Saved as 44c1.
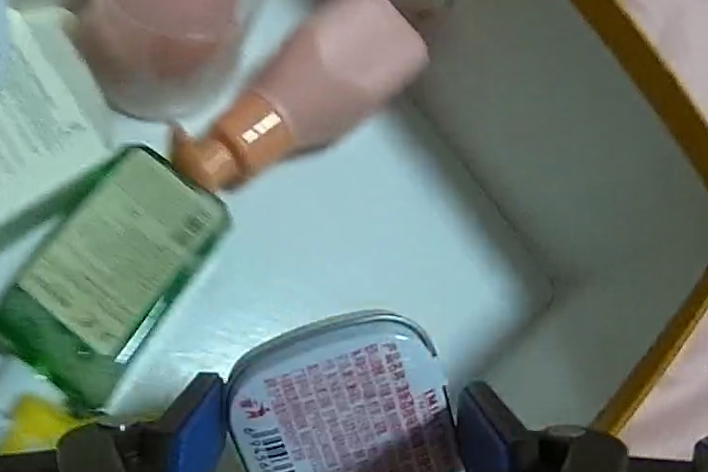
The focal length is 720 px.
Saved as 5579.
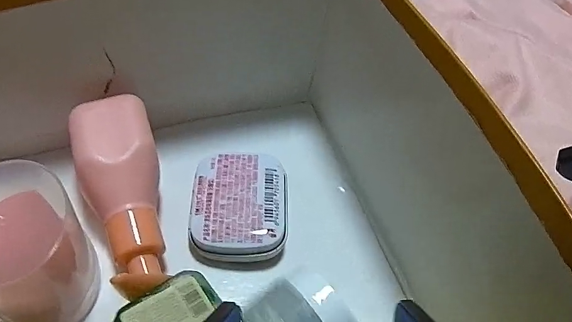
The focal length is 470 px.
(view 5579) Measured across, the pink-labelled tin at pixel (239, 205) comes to 4.8 cm.
